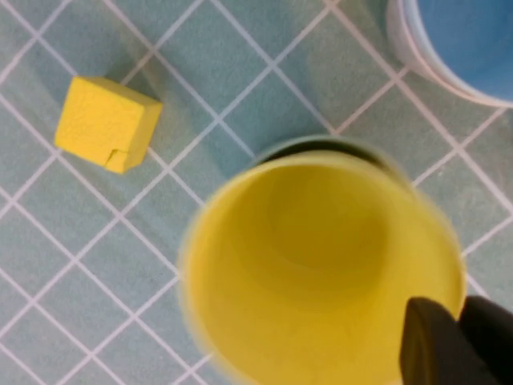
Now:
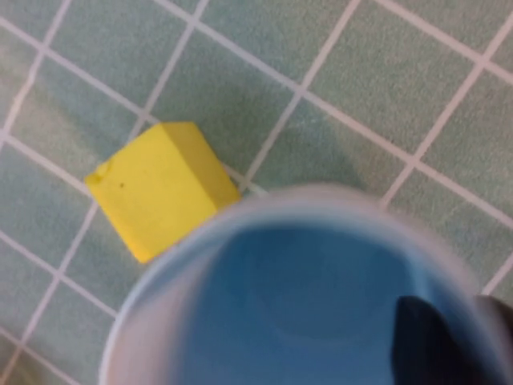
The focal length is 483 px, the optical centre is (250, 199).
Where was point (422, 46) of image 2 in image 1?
out of view
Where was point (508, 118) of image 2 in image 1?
out of view
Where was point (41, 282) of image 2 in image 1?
[170, 18]
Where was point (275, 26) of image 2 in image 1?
out of view
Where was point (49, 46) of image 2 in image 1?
out of view
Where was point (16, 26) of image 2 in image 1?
out of view
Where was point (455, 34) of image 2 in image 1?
out of view
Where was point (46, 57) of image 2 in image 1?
out of view
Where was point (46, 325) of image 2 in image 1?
[165, 59]
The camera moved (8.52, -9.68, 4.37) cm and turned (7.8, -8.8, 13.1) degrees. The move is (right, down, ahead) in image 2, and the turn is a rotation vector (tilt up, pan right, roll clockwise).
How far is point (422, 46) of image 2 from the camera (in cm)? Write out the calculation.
In image 1: out of view, so can't triangulate
Estimated depth ≈ 19.8 cm
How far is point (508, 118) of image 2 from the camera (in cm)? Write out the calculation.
In image 1: out of view, so can't triangulate
Estimated depth ≈ 19.5 cm
